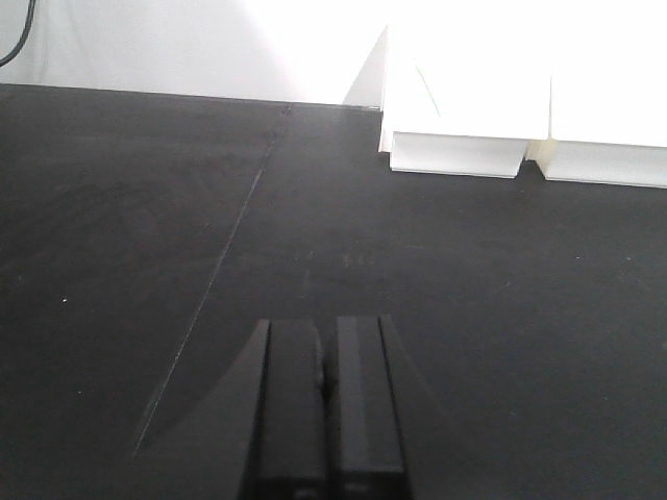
From the camera, how far is the spot at column 387, row 47?
[a] 67.5 cm
[b] 32.3 cm
[c] 15.5 cm
a
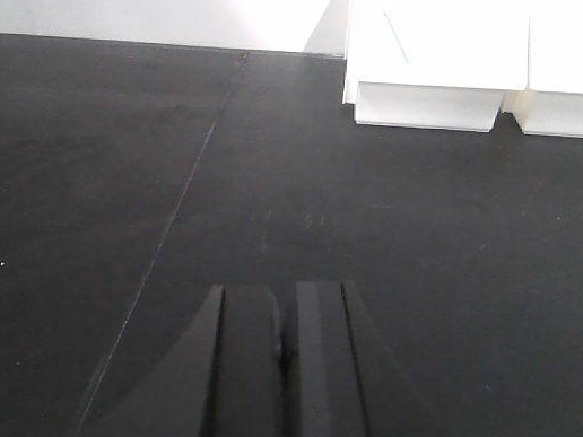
From the camera, how far is the spot at column 6, row 118?
[a] 52.6 cm
[b] 29.5 cm
[c] 9.2 cm
[d] 16.5 cm
a
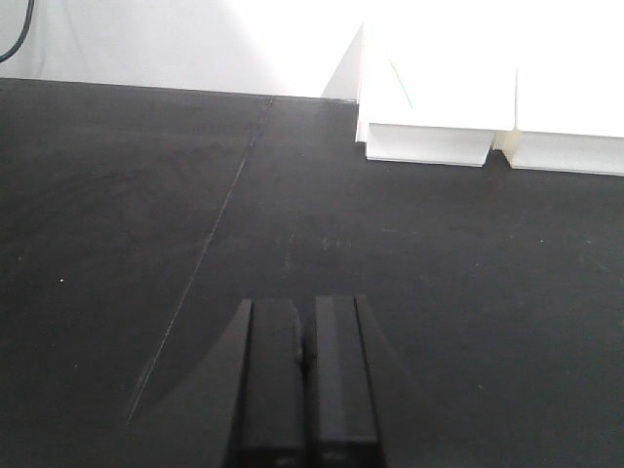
From the camera, how far is the spot at column 211, row 243?
[a] 40.3 cm
[b] 67.8 cm
a
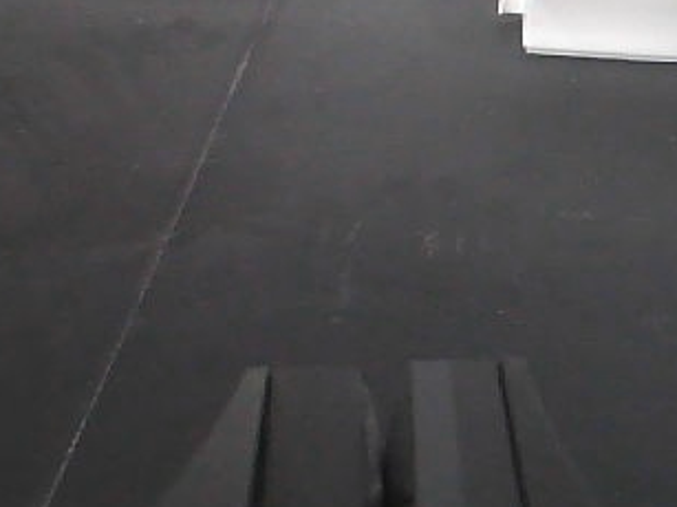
From the camera, how far is the spot at column 373, row 40?
[a] 54.6 cm
[b] 32.3 cm
a
